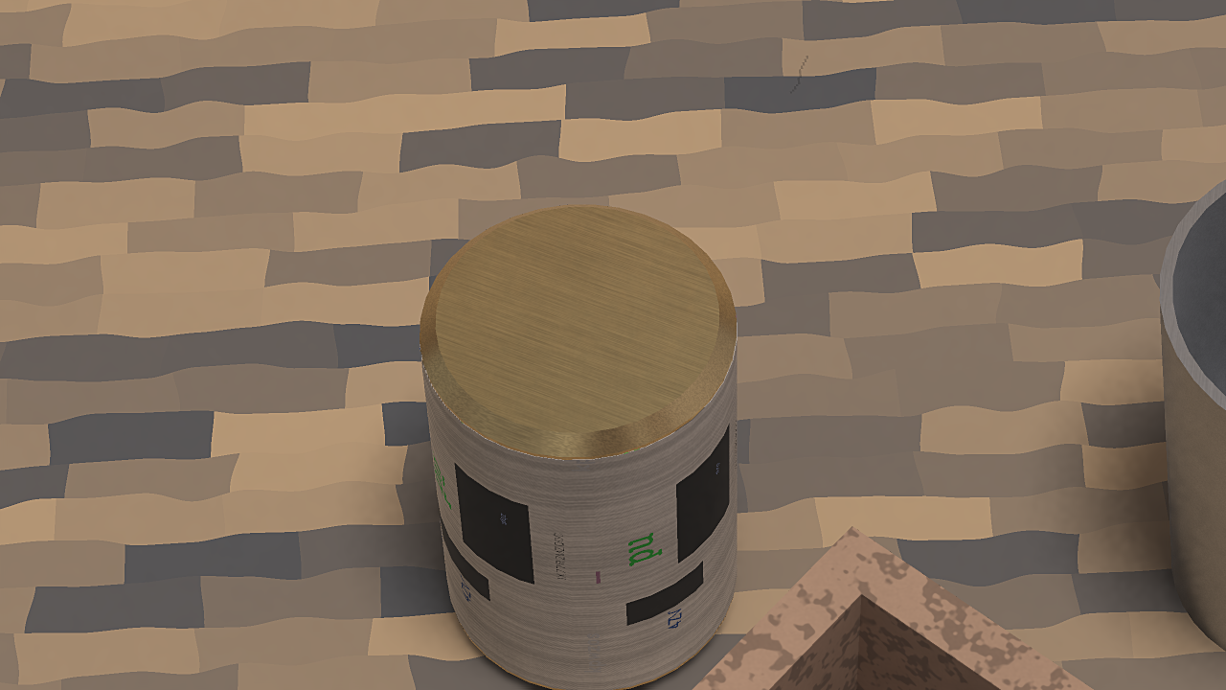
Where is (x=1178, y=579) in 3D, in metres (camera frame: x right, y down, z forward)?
(0.143, 0.059, 0.902)

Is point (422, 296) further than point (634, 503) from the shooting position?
Yes

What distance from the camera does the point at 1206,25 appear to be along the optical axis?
3.363ft

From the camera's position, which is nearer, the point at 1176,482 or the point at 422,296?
the point at 1176,482

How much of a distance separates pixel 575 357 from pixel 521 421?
0.021 meters

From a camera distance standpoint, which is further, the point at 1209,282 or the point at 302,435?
the point at 302,435

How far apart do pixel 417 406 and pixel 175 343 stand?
7.0 centimetres

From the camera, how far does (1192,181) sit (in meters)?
0.990

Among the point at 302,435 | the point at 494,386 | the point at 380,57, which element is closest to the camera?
the point at 494,386

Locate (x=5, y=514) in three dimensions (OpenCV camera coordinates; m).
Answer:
(-0.159, 0.044, 0.934)

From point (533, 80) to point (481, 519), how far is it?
0.209 m

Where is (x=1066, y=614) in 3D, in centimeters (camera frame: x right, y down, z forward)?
(11.5, 6.8, 90.6)

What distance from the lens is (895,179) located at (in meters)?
0.994

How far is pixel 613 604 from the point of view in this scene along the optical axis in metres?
0.860

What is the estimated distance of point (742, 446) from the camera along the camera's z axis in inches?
37.04

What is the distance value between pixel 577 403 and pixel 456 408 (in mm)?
28

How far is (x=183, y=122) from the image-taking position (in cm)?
101.4

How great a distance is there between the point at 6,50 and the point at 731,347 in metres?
0.300

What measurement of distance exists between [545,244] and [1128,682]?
0.188 meters

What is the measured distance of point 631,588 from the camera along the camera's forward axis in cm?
85.7

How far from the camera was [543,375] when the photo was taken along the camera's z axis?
0.819m

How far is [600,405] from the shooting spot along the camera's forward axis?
814 mm

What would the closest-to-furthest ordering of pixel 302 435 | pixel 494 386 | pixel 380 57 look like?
pixel 494 386, pixel 302 435, pixel 380 57
